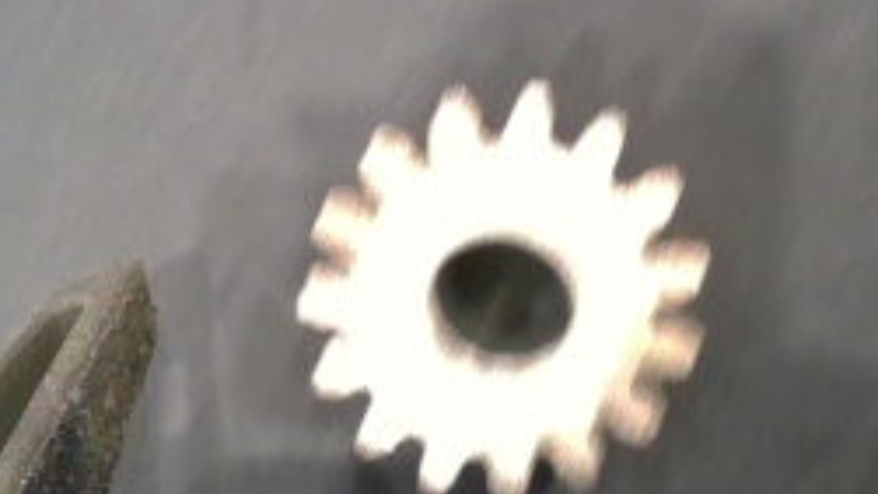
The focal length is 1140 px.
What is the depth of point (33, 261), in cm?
14.7
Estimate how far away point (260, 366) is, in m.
0.147
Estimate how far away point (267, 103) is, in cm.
14.1
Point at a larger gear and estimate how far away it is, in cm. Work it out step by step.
Location: (512, 201)
Opposite edges: (331, 199), (662, 381)
Span in the image = sqrt((662 - 331)^2 + (381 - 199)^2) = 378 px
True span ≈ 4.0 cm
Distance = focal length * true span / span in the image = 1140 * 4.0 / 378 = 12.1 cm
